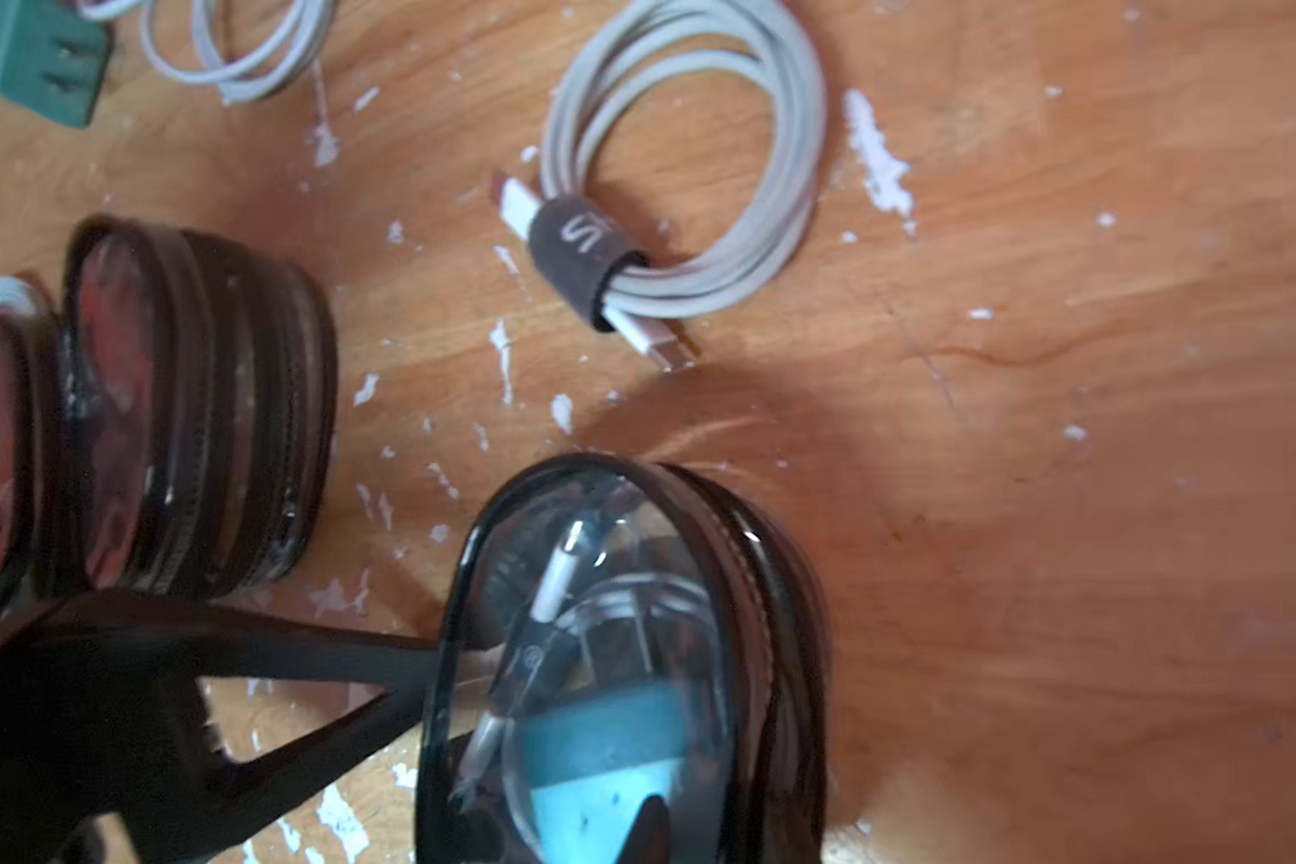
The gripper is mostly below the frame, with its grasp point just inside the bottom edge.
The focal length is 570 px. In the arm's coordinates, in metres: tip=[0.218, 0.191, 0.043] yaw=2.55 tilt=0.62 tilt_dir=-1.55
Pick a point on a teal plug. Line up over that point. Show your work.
Teal plug: pixel (42, 76)
Where the gripper would land: (723, 824)
Gap right in the image ~ -0.290 m
Gap up in the image ~ 0.204 m
Image right, in the arm's axes = (cos(yaw), sin(yaw)) = (cos(2.55), sin(2.55)) = (-0.830, 0.558)
Image up, in the arm's axes = (-sin(yaw), cos(yaw)) = (-0.558, -0.830)
Move = gap right * image right + gap up * image up = -0.290 * (-0.830, 0.558) + 0.204 * (-0.558, -0.830) = (0.127, -0.331) m
Goal = tip + move = (0.218, 0.191) + (0.127, -0.331) = (0.345, -0.140) m
Length of the move = sqrt(0.127**2 + (-0.331)**2) = 0.355 m
Lined up already (within 0.02 m)? 0.355 >= 0.02, so no
